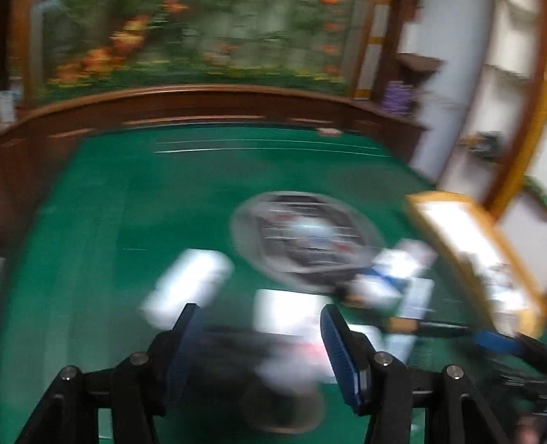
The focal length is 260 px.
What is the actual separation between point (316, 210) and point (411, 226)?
0.596ft

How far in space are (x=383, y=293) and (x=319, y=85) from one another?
138.2cm

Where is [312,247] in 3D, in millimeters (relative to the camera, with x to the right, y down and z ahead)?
(50, 32, 321)

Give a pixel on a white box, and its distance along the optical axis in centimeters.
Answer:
[289,312], 21.7 centimeters

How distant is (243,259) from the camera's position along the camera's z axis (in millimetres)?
287

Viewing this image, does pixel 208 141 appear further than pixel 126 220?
Yes

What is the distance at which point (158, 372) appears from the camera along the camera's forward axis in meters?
0.06

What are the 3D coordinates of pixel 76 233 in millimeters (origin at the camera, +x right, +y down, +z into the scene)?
(-255, 11, 264)

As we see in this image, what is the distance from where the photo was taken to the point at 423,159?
1.59 meters

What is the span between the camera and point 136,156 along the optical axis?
1.431ft

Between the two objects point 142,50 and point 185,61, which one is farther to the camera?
point 185,61

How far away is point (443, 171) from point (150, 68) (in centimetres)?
162.5

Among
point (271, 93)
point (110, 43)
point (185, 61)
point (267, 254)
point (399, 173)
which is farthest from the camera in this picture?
point (271, 93)

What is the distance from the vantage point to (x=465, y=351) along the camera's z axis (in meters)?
0.23

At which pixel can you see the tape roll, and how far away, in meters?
(285, 413), 0.165 meters

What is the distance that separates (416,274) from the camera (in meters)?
0.32

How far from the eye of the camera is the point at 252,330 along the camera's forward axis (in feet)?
0.73

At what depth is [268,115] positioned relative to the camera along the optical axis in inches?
50.63

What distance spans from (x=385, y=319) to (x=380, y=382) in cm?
21.1

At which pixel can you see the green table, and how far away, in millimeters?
(104, 216), 298 millimeters
